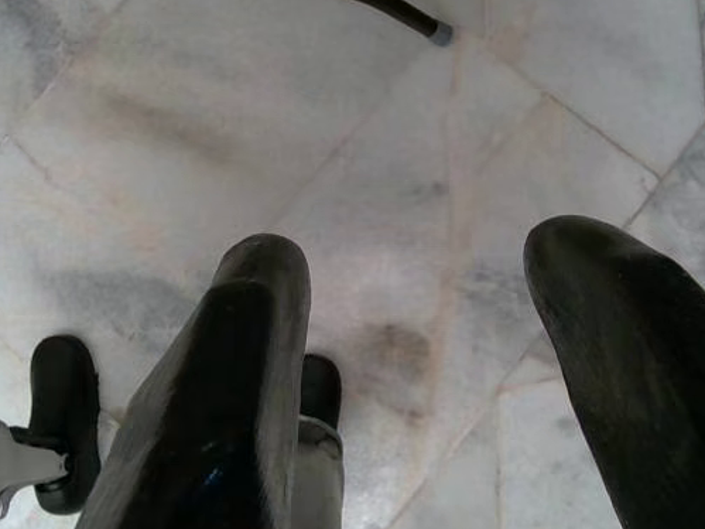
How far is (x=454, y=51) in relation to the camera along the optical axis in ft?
2.18

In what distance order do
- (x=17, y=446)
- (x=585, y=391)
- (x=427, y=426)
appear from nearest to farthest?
(x=585, y=391)
(x=17, y=446)
(x=427, y=426)

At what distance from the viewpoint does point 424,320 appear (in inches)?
25.62

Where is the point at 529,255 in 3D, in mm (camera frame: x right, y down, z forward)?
(32, -2, 102)

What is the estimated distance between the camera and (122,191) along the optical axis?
2.182 feet

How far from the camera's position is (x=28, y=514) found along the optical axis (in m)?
0.66

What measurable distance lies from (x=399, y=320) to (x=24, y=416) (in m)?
0.44

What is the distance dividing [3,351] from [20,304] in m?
0.06

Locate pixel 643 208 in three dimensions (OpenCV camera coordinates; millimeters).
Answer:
(338, -65, 654)

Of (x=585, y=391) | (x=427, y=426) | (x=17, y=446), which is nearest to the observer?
(x=585, y=391)

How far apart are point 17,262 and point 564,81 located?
0.67 m

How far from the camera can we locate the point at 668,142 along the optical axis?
0.66 metres

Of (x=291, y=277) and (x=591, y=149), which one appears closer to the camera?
(x=291, y=277)

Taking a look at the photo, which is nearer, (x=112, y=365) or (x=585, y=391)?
(x=585, y=391)

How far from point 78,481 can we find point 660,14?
851 mm

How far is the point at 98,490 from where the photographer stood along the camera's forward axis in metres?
0.07

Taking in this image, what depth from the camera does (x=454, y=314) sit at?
65.0cm

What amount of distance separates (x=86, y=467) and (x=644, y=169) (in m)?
0.71

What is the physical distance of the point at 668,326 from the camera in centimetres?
6.5

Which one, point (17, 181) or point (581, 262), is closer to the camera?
point (581, 262)

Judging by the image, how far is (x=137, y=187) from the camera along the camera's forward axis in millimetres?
665

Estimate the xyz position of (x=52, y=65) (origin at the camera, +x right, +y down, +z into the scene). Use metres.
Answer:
(-0.360, -0.239, 0.677)

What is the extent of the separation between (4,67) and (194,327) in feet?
2.52
